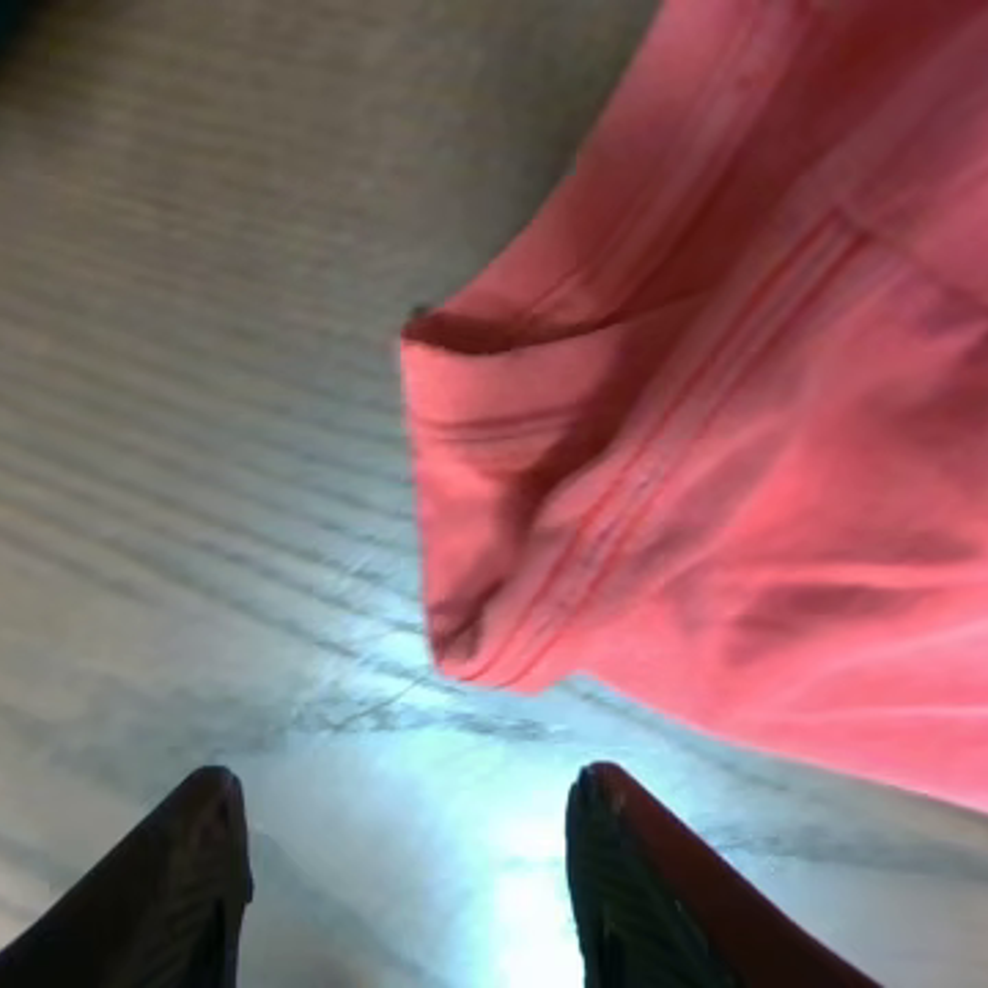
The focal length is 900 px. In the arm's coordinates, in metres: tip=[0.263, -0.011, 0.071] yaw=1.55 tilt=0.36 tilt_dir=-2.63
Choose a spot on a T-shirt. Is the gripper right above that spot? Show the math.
T-shirt: pixel (843, 388)
Spot straight below the gripper: (479, 614)
Error right in the image: about 0.060 m
Error up in the image: about 0.044 m
Image right, in the arm's axes = (cos(yaw), sin(yaw)) = (cos(1.55), sin(1.55)) = (0.021, 1.000)
Image up, in the arm's axes = (-sin(yaw), cos(yaw)) = (-1.000, 0.021)
Move = error right * image right + error up * image up = 0.060 * (0.021, 1.000) + 0.044 * (-1.000, 0.021) = (-0.043, 0.061) m
Goal = tip + move = (0.263, -0.011) + (-0.043, 0.061) = (0.220, 0.050) m
Distance to move = sqrt((-0.043)^2 + 0.061^2) = 0.075 m
Lined up (within 0.02 m)? 0.075 >= 0.02, so no
